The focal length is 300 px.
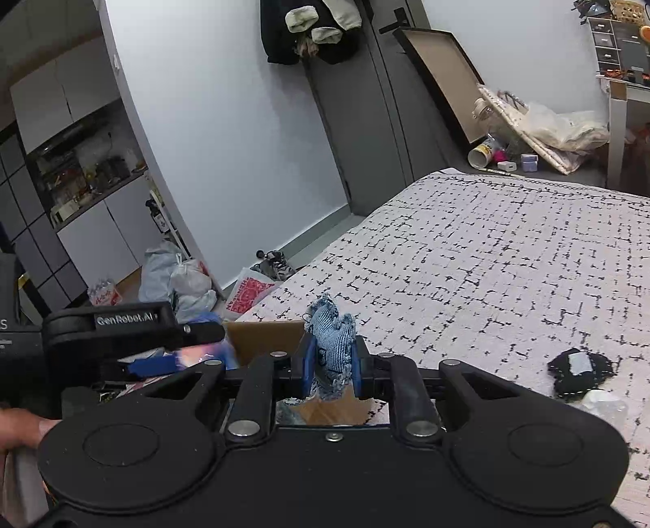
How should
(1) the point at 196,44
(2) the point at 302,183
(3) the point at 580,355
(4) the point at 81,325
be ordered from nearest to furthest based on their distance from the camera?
(4) the point at 81,325 → (3) the point at 580,355 → (1) the point at 196,44 → (2) the point at 302,183

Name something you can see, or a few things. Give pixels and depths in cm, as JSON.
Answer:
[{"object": "pale label", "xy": [579, 372], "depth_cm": 18.6}, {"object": "bed cover", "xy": [487, 264], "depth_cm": 38.1}]

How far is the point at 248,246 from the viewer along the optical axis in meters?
1.467

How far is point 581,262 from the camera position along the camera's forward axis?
30.9cm

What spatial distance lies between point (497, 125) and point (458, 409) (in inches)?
36.29

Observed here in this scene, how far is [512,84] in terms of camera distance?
78.8 cm

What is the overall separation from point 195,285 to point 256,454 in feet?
4.666

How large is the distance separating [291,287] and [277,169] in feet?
3.731

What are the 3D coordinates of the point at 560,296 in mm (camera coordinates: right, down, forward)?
(263, 33, 280)

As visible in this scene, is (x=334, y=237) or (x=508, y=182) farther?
(x=334, y=237)

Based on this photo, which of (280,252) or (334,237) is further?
(334,237)

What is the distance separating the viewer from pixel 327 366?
0.132 m

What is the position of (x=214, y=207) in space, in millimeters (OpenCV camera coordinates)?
(-552, -280, 1301)

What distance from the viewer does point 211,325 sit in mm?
189

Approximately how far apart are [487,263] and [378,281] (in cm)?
16.2

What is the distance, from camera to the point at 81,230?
5.651 feet

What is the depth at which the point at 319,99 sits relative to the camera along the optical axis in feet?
4.885

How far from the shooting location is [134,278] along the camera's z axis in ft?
6.761
